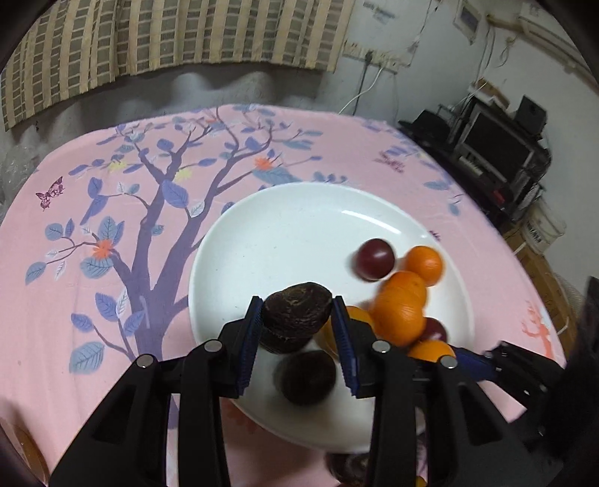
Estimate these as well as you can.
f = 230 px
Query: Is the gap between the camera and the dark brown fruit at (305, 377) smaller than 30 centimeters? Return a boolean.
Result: true
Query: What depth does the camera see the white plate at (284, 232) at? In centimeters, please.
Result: Roughly 22.6 centimeters from the viewpoint.
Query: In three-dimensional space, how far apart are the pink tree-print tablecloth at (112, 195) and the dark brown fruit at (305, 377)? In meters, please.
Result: Just about 0.287 meters.
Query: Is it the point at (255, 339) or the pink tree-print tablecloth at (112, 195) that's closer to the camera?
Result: The point at (255, 339) is closer to the camera.
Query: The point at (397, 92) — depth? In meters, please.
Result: About 0.931 meters from the camera.
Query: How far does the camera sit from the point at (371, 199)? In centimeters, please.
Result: Roughly 26.0 centimeters from the viewpoint.
